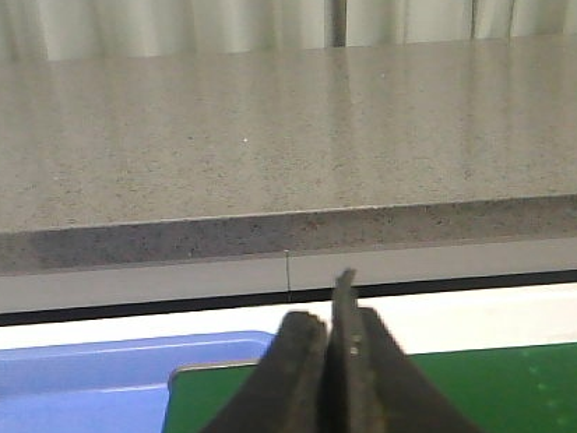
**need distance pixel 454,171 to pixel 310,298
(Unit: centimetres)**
19.0cm

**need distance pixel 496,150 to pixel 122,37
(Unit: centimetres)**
72.7cm

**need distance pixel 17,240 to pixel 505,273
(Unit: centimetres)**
43.9cm

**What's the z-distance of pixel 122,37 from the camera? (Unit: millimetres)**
1182mm

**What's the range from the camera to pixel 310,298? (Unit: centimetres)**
65.1cm

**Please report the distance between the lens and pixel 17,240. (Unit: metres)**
0.603m

